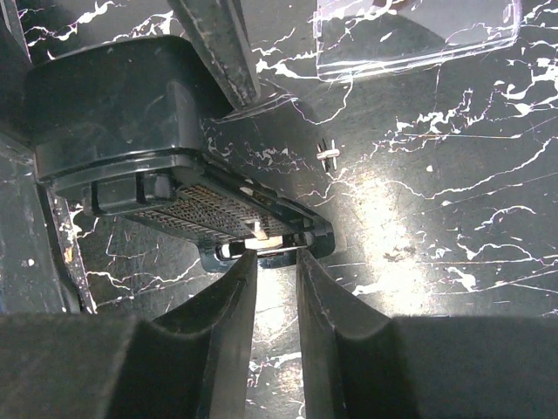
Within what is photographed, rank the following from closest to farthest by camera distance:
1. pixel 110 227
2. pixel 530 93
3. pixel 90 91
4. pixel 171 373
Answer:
1. pixel 171 373
2. pixel 90 91
3. pixel 530 93
4. pixel 110 227

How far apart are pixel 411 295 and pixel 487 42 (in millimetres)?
187

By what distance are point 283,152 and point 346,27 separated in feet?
0.345

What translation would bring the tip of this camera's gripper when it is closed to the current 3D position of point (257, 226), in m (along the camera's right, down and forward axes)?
(-0.008, -0.014, 0.003)

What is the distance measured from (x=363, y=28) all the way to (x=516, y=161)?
14.5 centimetres

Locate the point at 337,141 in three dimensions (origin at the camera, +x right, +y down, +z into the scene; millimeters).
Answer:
(44, -53, 255)

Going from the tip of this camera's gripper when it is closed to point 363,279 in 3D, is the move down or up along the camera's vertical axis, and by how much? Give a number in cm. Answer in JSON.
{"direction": "down", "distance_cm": 2.9}

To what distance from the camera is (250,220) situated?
13.8cm

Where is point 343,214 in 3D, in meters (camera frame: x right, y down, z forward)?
(0.048, 0.001, 0.253)

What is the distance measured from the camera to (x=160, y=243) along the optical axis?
0.909 feet

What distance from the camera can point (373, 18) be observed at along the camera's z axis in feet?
0.830

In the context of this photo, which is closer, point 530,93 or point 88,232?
point 530,93

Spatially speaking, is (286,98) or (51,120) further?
(286,98)

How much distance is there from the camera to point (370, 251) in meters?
0.249

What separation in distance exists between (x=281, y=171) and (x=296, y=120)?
40 mm

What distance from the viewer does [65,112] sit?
0.069 m

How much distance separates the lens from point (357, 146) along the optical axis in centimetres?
25.3

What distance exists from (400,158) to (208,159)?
7.98 inches

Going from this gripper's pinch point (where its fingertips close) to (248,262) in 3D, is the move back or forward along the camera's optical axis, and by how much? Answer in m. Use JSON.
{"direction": "back", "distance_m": 0.024}

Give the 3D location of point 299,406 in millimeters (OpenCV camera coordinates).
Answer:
(15, 145, 255)

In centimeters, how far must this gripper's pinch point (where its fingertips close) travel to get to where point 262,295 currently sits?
12.2

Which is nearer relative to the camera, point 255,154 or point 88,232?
point 255,154

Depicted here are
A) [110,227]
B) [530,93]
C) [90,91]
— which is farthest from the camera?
[110,227]

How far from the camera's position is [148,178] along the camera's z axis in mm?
69

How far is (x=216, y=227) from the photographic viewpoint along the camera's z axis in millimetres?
142

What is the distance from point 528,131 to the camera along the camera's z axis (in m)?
0.233

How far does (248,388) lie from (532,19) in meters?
0.336
